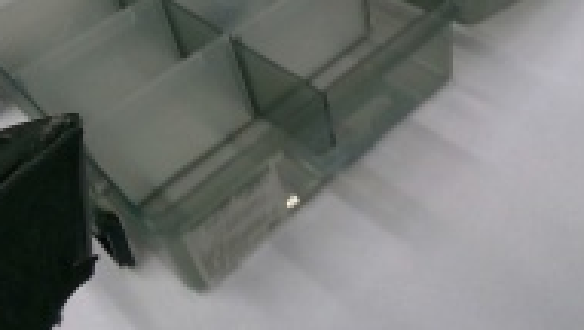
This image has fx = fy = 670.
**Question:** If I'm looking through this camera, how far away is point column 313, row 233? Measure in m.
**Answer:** 0.221

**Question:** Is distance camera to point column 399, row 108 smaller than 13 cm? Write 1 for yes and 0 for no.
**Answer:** 0

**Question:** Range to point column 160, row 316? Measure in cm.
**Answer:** 21.3

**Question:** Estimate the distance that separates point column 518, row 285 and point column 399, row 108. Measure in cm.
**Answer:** 7.1

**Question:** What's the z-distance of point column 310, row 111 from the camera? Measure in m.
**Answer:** 0.204

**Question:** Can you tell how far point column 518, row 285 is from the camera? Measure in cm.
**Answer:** 19.3

